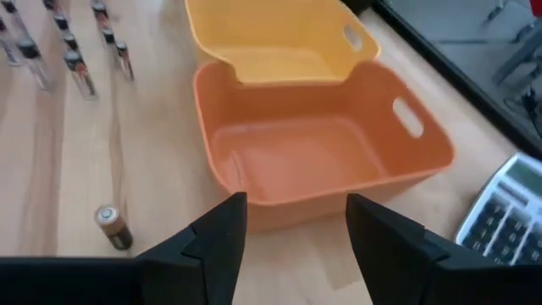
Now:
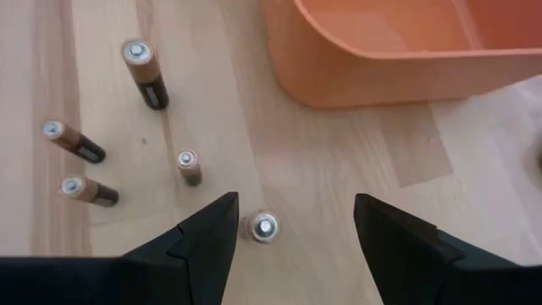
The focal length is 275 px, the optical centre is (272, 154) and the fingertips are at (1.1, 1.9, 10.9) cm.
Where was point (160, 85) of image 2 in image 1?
[125, 232]
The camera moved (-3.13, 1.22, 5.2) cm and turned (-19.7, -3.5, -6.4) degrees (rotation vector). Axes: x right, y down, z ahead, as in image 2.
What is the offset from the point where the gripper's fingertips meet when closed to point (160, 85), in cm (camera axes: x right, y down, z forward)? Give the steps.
Same point in image 1: (125, 232)
Lens distortion: small
Without the rotation = (125, 232) rotated by (19.7, 3.5, 6.4) degrees = (147, 120)
Shift in y = 120 - 85 = 35 px
Pixels from centre = 120 - 154 = -34 px
Depth = (focal length * move down - pixels from centre * move ahead) / shift = (275 * 1.22 - (-34) * 5.2) / 35 = (335.5 - (-176.8)) / 35 = 512.3 / 35 = 14.6 cm
Right of the camera = (x - centre x) * depth / focal length = (160 - 272) * 14.6 / 275 = -5.9 cm
Down from the camera = (y - centre y) * depth / focal length = (85 - 154) * 14.6 / 275 = -3.7 cm
From the fingertips = (right, down, depth) - fingertips = (-5.9, -3.7, 14.6) - (1.1, 1.9, 10.9) = (-7.0, -5.6, 3.7) cm
Is that point where the fingertips would close? no
